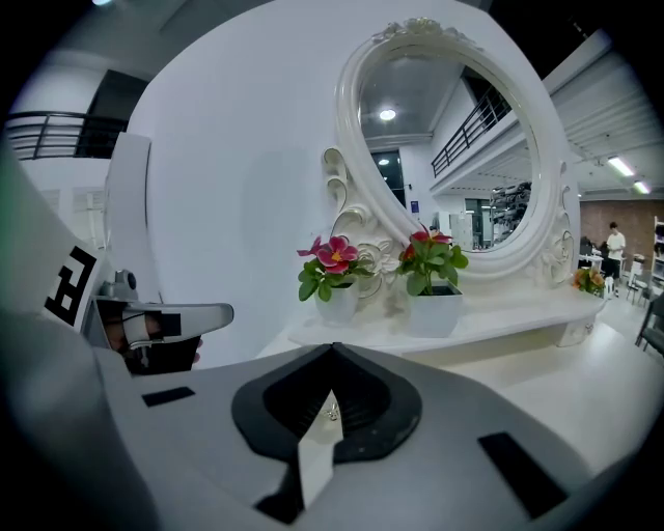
From this vantage point, how far off is the spot at x=226, y=318, in millimetres? Return JSON.
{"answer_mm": 133}
The spot at x=284, y=204 is how far from the camera, in millimetres? Return JSON.
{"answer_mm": 354}
Is the spot at x=449, y=287 less than 80mm from the camera? Return JSON.
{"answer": false}
Tell me how far into the scene the spot at x=271, y=156 sits, measured from the camera. I need it in millimetres. Return JSON.
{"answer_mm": 332}
